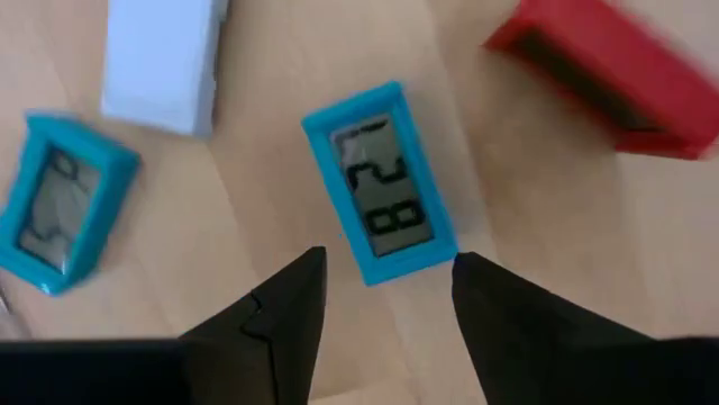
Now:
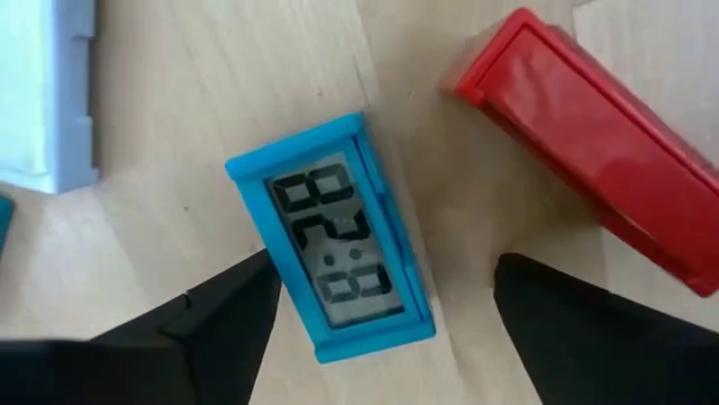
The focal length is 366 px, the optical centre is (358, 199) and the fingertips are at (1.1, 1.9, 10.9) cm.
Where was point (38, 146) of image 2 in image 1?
[182, 101]
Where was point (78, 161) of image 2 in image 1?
[204, 115]
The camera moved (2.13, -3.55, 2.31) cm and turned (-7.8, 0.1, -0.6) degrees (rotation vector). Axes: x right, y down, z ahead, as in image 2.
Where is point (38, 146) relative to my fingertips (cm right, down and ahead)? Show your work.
In image 1: (182, 101)
Lens distortion: small
With the camera's turn undone = (182, 101) rotated by (7.8, -0.1, 0.6) degrees = (174, 43)
Disparity in x = 174 - 38 = 136 px
Pixels from centre = 174 - 358 = -184 px
Depth = (focal length * move right - pixels from centre * move ahead) / disparity = (366 * 2.13 - (-184) * 2.31) / 136 = (779.58 - (-425.04)) / 136 = 1204.62 / 136 = 8.9 cm
Right of the camera = (x - centre x) * depth / focal length = (38 - 358) * 8.9 / 366 = -7.8 cm
Down from the camera = (y - centre y) * depth / focal length = (146 - 199) * 8.9 / 366 = -1.3 cm
From the fingertips = (right, down, depth) - fingertips = (-7.8, -1.3, 8.9) - (1.1, 1.9, 10.9) = (-8.9, -3.2, -2.0) cm
Between the fingers? no
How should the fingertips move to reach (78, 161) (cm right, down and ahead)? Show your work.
In image 1: (204, 115)
Lens distortion: small
With the camera's turn undone = (204, 115) rotated by (7.8, -0.1, 0.6) degrees = (198, 59)
Disparity in x = 198 - 78 = 120 px
Pixels from centre = 198 - 358 = -160 px
Depth = (focal length * move right - pixels from centre * move ahead) / disparity = (366 * 2.13 - (-160) * 2.31) / 120 = (779.58 - (-369.6)) / 120 = 1149.18 / 120 = 9.6 cm
Right of the camera = (x - centre x) * depth / focal length = (78 - 358) * 9.6 / 366 = -7.3 cm
Down from the camera = (y - centre y) * depth / focal length = (161 - 199) * 9.6 / 366 = -1.0 cm
From the fingertips = (right, down, depth) - fingertips = (-7.3, -1.0, 9.6) - (1.1, 1.9, 10.9) = (-8.4, -2.9, -1.3) cm
Between the fingers? no
